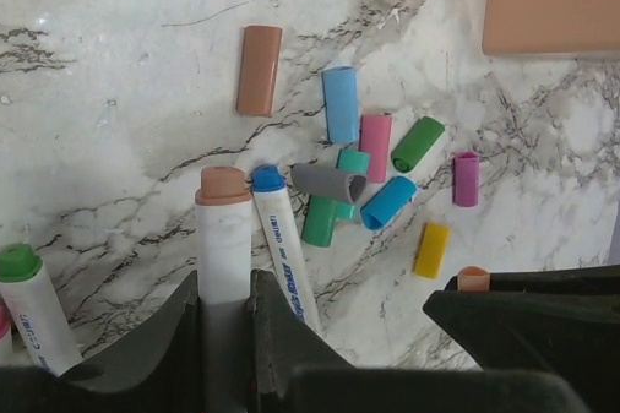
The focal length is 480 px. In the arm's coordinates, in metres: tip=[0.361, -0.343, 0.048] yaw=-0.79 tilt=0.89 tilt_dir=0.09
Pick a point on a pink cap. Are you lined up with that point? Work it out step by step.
Pink cap: pixel (375, 126)
Going straight down, the gripper lands at: (179, 258)
Offset right in the image: about 0.095 m
Offset up in the image: about 0.044 m
Image right, in the arm's axes = (cos(yaw), sin(yaw)) = (cos(-0.79), sin(-0.79)) = (0.704, -0.710)
Image up, in the arm's axes = (-sin(yaw), cos(yaw)) = (0.710, 0.704)
Move = offset right * image right + offset up * image up = 0.095 * (0.704, -0.710) + 0.044 * (0.710, 0.704) = (0.098, -0.036) m
New position = tip + move = (0.361, -0.343) + (0.098, -0.036) = (0.459, -0.379) m
Distance to move = sqrt(0.098^2 + (-0.036)^2) = 0.104 m
Lined up (within 0.02 m)? 0.104 >= 0.02, so no
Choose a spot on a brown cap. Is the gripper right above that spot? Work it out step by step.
Brown cap: pixel (222, 184)
Going straight down, the gripper lands at: (179, 258)
Offset right in the image: about -0.022 m, ignoring height (the point only appears right of the landing spot because of the viewpoint)
Offset up in the image: about 0.036 m
Image right, in the arm's axes = (cos(yaw), sin(yaw)) = (cos(-0.79), sin(-0.79)) = (0.704, -0.710)
Image up, in the arm's axes = (-sin(yaw), cos(yaw)) = (0.710, 0.704)
Move = offset right * image right + offset up * image up = -0.022 * (0.704, -0.710) + 0.036 * (0.710, 0.704) = (0.010, 0.041) m
New position = tip + move = (0.361, -0.343) + (0.010, 0.041) = (0.371, -0.302) m
Distance to move = sqrt(0.010^2 + 0.041^2) = 0.042 m
Lined up (within 0.02 m)? 0.042 >= 0.02, so no
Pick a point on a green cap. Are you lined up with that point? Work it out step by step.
Green cap: pixel (16, 264)
Going straight down, the gripper lands at: (179, 258)
Offset right in the image: about -0.056 m
Offset up in the image: about 0.012 m
Image right, in the arm's axes = (cos(yaw), sin(yaw)) = (cos(-0.79), sin(-0.79)) = (0.704, -0.710)
Image up, in the arm's axes = (-sin(yaw), cos(yaw)) = (0.710, 0.704)
Move = offset right * image right + offset up * image up = -0.056 * (0.704, -0.710) + 0.012 * (0.710, 0.704) = (-0.031, 0.048) m
New position = tip + move = (0.361, -0.343) + (-0.031, 0.048) = (0.330, -0.295) m
Distance to move = sqrt((-0.031)^2 + 0.048^2) = 0.057 m
Lined up (within 0.02 m)? 0.057 >= 0.02, so no
